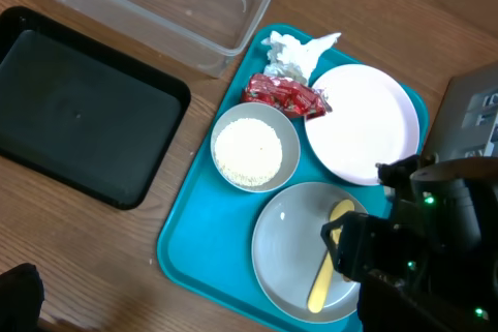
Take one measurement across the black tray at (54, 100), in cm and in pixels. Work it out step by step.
True span ~ 19.0 cm
Opposite edges: (34, 169), (95, 40)
Span in the image = sqrt((95 - 34)**2 + (169 - 40)**2) = 143 px
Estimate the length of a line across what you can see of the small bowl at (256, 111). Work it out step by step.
True span ~ 12.0 cm
Opposite edges: (255, 102), (255, 191)
Span in the image = 191 - 102 = 89 px
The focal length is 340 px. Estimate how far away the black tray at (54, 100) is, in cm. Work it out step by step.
Depth = focal length * true span / span in the image = 340 * 19.0 / 143 = 45.2 cm
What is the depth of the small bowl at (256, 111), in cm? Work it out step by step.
Depth = focal length * true span / span in the image = 340 * 12.0 / 89 = 45.8 cm
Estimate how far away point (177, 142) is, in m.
0.47
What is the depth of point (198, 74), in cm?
49.6
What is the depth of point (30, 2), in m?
0.48
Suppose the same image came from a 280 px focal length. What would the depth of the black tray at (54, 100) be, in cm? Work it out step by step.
Depth = focal length * true span / span in the image = 280 * 19.0 / 143 = 37.2 cm
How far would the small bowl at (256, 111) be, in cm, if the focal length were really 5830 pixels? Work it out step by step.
Depth = focal length * true span / span in the image = 5830 * 12.0 / 89 = 786.1 cm
